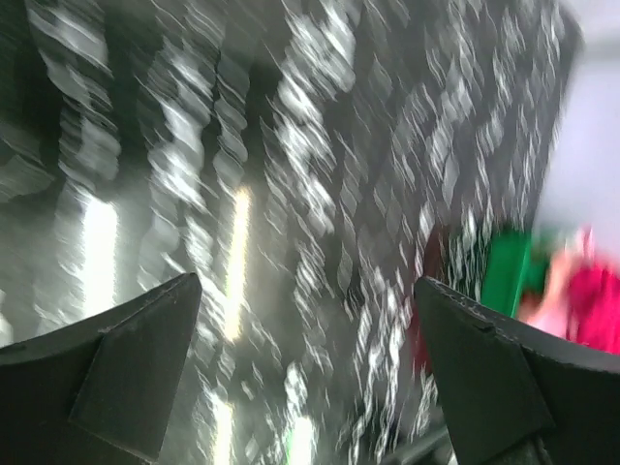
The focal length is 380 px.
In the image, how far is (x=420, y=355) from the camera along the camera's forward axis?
559 millimetres

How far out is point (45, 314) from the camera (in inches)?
9.05

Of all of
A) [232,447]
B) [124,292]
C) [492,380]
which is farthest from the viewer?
[232,447]

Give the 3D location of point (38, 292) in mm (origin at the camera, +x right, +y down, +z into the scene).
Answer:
(-165, 34, 225)

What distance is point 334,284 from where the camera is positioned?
1.299ft

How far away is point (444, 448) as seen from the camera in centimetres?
66.8

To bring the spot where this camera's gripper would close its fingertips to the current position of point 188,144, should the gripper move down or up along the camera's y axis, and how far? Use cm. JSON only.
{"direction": "up", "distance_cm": 8.3}

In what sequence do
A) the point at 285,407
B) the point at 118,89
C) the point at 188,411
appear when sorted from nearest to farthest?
the point at 118,89, the point at 188,411, the point at 285,407

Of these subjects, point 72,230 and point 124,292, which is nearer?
point 72,230

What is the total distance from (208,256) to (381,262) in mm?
217

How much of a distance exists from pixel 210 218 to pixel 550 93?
647mm

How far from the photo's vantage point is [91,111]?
8.69 inches

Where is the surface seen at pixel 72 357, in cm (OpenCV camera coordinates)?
(-4.5, 2.3, 7.1)

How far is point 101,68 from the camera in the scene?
0.716ft

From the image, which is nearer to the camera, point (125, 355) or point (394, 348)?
point (125, 355)

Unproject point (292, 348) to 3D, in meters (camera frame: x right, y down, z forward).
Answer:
(-0.019, 0.112, 0.378)

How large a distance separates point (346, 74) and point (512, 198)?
1.442 ft

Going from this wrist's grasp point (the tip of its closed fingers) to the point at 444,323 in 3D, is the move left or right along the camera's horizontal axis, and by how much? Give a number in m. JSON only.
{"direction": "right", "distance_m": 0.044}

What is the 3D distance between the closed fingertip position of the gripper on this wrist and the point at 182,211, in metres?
0.156

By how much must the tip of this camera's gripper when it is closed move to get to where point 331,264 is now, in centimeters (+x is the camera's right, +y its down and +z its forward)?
(2.3, 1.0, 23.7)

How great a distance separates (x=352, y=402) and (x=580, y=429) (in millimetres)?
448

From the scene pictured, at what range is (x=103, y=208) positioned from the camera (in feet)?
0.778

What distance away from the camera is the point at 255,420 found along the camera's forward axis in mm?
370

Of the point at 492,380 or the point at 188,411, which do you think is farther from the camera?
the point at 188,411

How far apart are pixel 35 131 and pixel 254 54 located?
5.98 inches

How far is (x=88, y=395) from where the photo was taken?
0.251ft

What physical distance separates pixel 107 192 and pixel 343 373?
328mm
